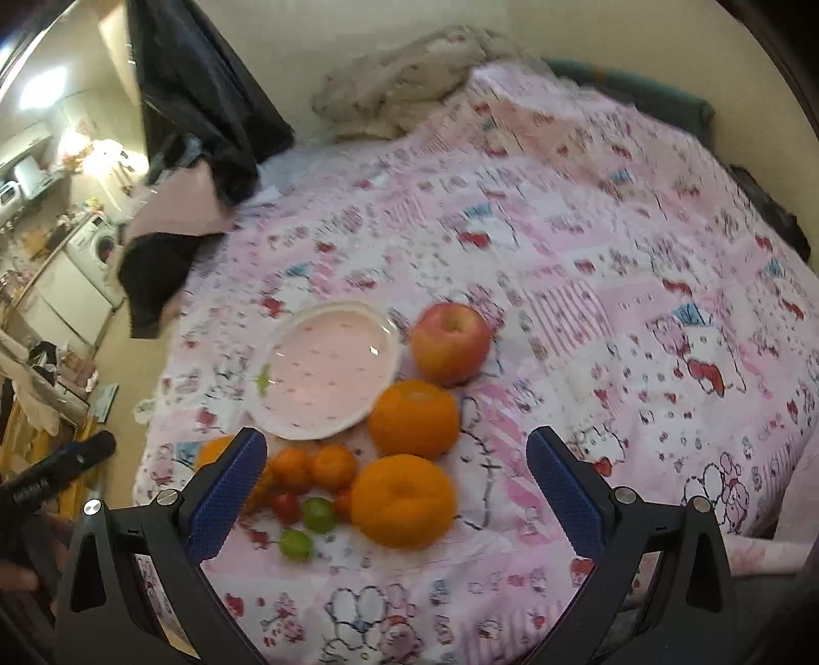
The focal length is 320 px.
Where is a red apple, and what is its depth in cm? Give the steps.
Pixel: (449, 341)
Edges: (412, 325), (483, 361)
Apparent size = √((483 − 412)² + (361 − 325)²) = 80 px
Actual size ≈ 7.9 cm
Distance = focal length × actual size ÷ apparent size = 320 × 7.9 ÷ 80 = 31.6 cm
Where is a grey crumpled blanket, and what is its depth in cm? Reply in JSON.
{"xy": [404, 86], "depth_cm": 74.8}
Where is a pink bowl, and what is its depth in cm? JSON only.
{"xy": [327, 369], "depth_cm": 38.3}
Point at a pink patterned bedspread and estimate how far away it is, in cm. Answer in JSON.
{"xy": [588, 255], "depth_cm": 37.0}
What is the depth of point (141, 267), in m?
0.460
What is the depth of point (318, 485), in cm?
27.8
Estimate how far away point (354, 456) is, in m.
0.288
